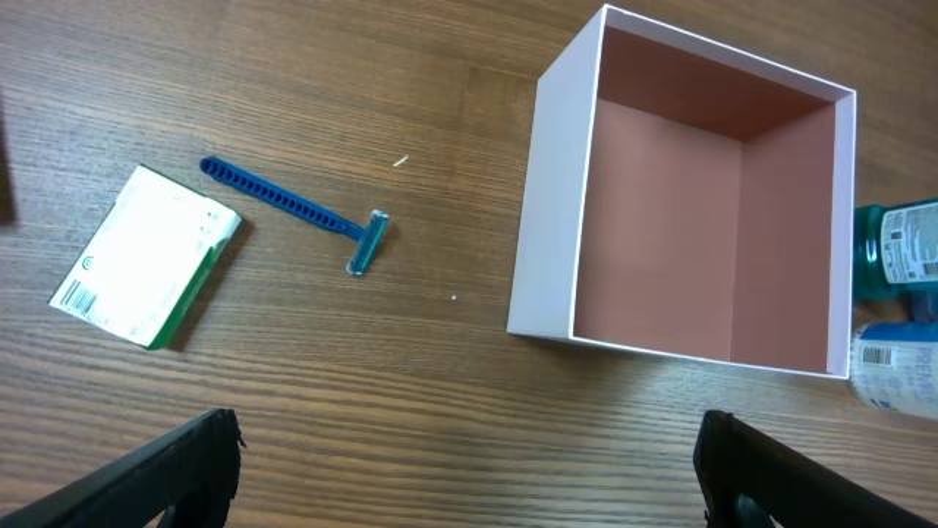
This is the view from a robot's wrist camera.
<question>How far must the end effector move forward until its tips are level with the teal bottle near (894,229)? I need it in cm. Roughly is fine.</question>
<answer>27 centimetres</answer>
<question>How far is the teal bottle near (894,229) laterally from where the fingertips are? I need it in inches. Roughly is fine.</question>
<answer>right 13 inches</answer>
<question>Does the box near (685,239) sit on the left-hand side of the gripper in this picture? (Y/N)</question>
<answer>N</answer>
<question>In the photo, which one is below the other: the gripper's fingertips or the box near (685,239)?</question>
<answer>the gripper's fingertips</answer>
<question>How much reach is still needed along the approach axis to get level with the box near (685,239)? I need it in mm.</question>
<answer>272 millimetres</answer>
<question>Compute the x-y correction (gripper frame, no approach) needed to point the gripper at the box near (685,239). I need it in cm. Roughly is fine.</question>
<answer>right 17 centimetres, down 7 centimetres</answer>
